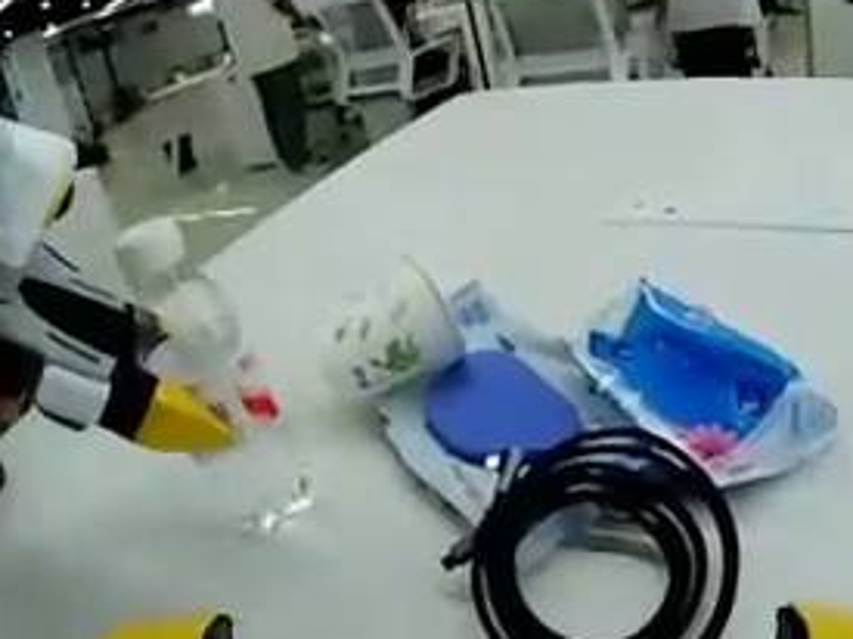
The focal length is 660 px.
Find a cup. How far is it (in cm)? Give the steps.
Location: (398, 336)
Endpoints: (335, 392), (445, 296)
Apparent span = sqrt((445 - 335)**2 + (392 - 296)**2) = 146 px
True span ~ 8.6 cm
Depth = focal length * true span / apparent span = 660 * 8.6 / 146 = 38.9 cm
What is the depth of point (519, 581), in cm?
28.5
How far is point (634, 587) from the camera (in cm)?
27.0
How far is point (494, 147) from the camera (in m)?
0.876
